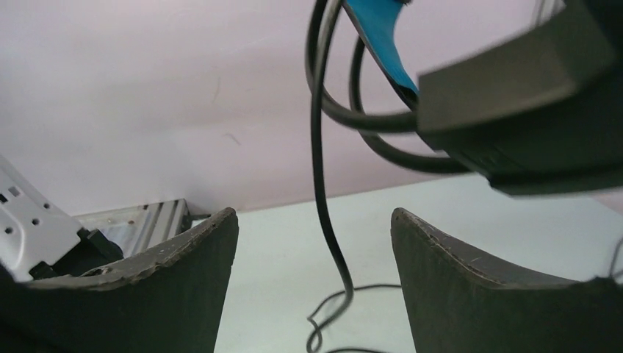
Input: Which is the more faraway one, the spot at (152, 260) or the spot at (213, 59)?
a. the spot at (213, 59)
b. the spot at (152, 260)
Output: a
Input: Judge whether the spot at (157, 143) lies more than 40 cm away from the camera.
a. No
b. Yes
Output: b
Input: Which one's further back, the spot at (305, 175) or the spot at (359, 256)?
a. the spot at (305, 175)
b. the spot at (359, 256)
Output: a
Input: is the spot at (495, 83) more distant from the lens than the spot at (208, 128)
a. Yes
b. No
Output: b
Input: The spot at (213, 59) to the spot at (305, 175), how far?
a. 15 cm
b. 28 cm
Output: b
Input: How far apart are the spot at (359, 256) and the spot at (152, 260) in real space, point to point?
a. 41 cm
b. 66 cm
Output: a
